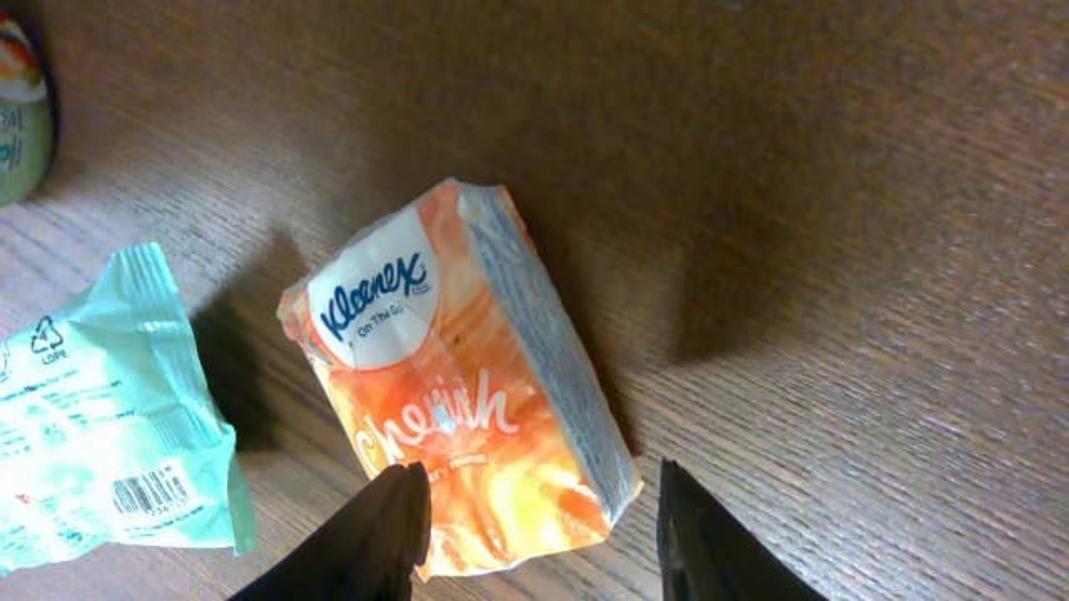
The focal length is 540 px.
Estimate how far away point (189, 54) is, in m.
0.15
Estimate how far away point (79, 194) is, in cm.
17.3
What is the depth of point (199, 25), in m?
0.15
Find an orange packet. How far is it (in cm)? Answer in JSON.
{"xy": [428, 324], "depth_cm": 10.0}
